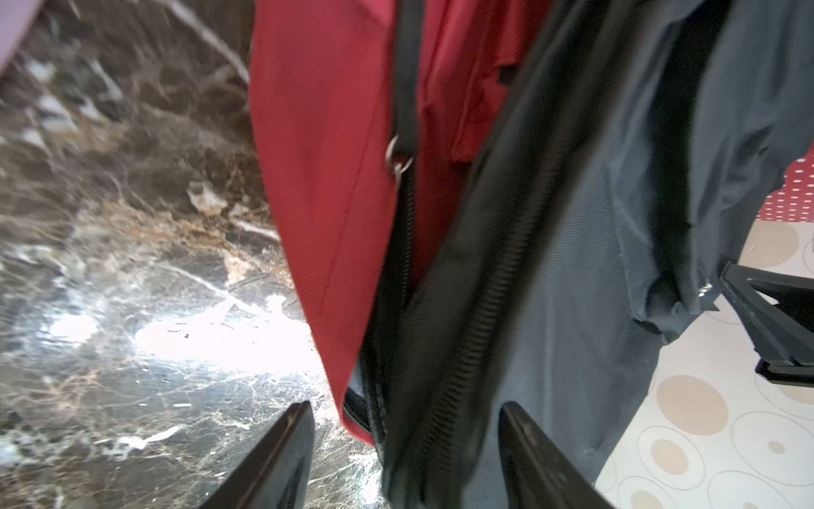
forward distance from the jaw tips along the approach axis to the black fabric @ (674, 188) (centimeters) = 11.2
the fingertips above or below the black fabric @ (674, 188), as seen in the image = below
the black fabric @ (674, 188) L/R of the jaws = right
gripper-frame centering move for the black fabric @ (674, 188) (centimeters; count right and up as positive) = (16.8, 4.3)
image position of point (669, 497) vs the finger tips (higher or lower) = lower
